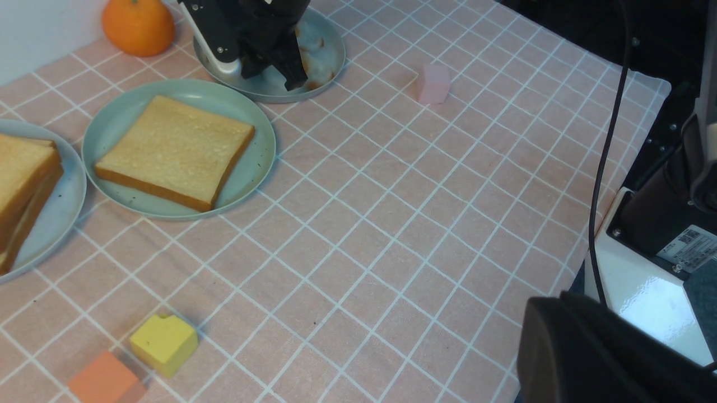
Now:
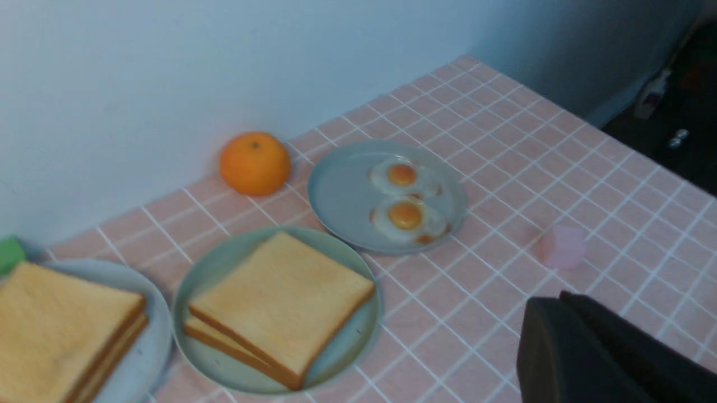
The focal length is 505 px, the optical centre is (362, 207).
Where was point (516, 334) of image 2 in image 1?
[396, 157]
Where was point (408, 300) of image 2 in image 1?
[302, 138]
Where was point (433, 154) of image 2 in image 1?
[316, 10]
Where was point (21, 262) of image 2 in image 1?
out of view
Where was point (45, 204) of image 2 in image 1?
out of view
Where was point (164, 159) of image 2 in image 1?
[45, 23]
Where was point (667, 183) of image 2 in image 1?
[526, 29]
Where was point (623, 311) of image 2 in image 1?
[483, 133]
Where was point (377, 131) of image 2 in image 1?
out of view
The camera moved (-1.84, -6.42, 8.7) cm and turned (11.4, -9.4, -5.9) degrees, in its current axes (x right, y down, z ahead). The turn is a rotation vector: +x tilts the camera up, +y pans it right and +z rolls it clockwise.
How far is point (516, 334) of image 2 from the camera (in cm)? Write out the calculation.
Same point in image 1: (396, 157)
Lens distortion: small
Corrected for the turn = (396, 157) rotated by (-11.4, 9.4, 5.9) degrees = (481, 266)
Shift in y = 266 - 334 = -68 px
Pixels from centre = 266 - 207 = 59 px
Depth = (focal length * move down - pixels from centre * move ahead) / shift = (505 * (-6.42) - 59 * 8.7) / (-68) = (-3242.1 - 513.3) / (-68) = -3755.4 / (-68) = 55.2 cm
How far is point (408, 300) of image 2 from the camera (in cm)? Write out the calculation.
Same point in image 1: (302, 138)
Lens distortion: small
Corrected for the turn = (302, 138) rotated by (-11.4, 9.4, 5.9) degrees = (388, 238)
Shift in y = 238 - 300 = -62 px
Pixels from centre = 238 - 207 = 31 px
Depth = (focal length * move down - pixels from centre * move ahead) / shift = (505 * (-6.42) - 31 * 8.7) / (-62) = (-3242.1 - 269.7) / (-62) = -3511.8 / (-62) = 56.6 cm
